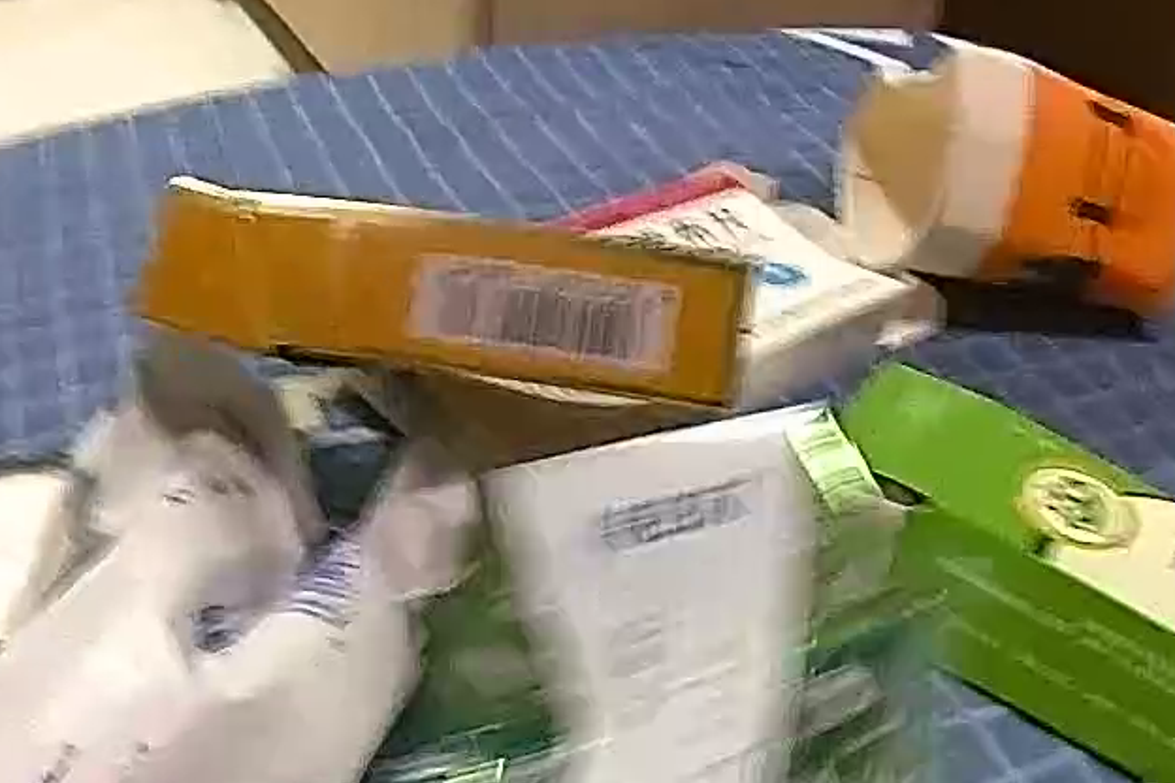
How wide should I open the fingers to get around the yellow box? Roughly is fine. approximately 0.02 m
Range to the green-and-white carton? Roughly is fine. approximately 0.18 m
